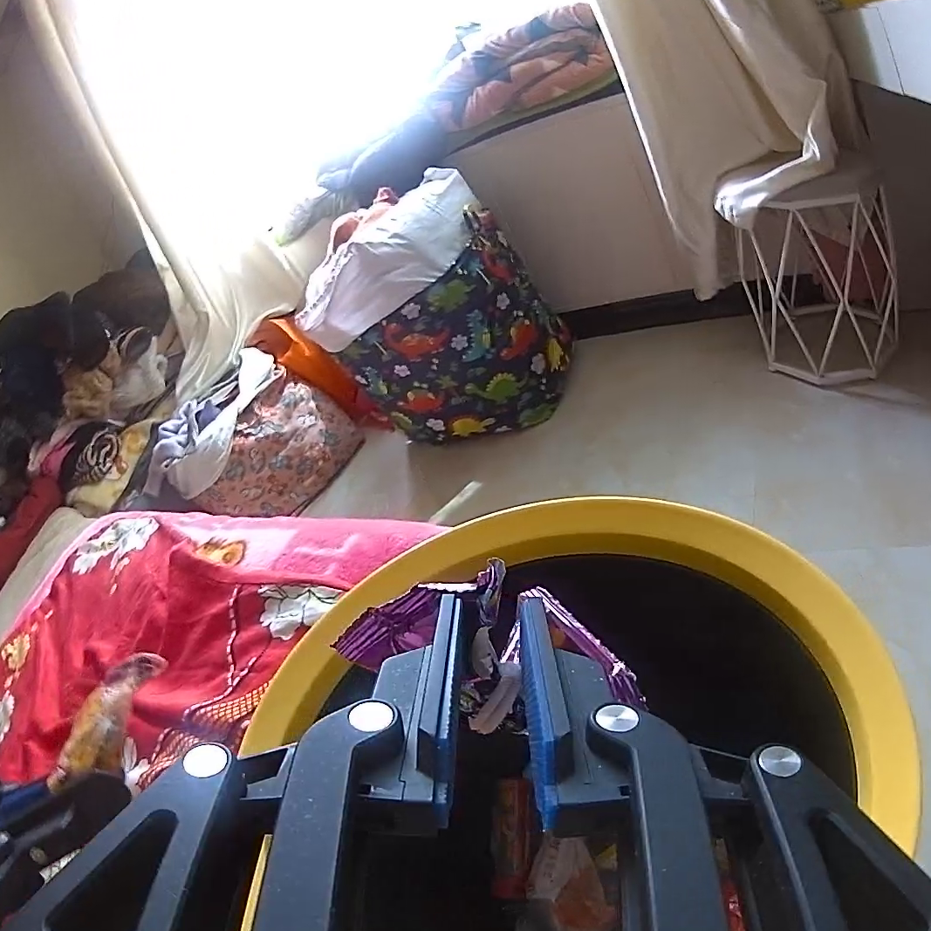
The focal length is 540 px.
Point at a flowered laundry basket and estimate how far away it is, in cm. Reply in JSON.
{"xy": [475, 355], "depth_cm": 115.1}
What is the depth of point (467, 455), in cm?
133.6
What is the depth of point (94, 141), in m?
1.205
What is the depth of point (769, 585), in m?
0.190
